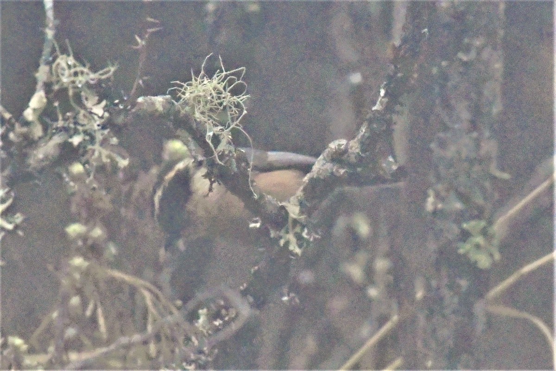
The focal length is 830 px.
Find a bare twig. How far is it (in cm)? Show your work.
Pixel: (141, 60)
Opposite edges: (131, 105), (150, 17)
Size in the image = √((150 − 131)² + (105 − 17)²) = 90 px
Physical size ≈ 3.8 cm
Distance = focal length × physical size / size in the image = 830 × 3.8 / 90 = 35.0 cm
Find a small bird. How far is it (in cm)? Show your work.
Pixel: (215, 217)
Opposite edges: (168, 268), (275, 152)
Size in the image = √((275 − 168)² + (268 − 152)²) = 158 px
Physical size ≈ 7.2 cm
Distance = focal length × physical size / size in the image = 830 × 7.2 / 158 = 37.8 cm
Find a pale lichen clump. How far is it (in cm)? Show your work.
Pixel: (72, 118)
Opposite edges: (55, 42), (88, 180)
Size in the image = √((88 − 55)² + (180 − 42)²) = 142 px
Physical size ≈ 5.8 cm
Distance = focal length × physical size / size in the image = 830 × 5.8 / 142 = 33.9 cm
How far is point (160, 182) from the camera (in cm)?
38.3
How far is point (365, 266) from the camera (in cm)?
46.8
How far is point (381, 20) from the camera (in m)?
0.41
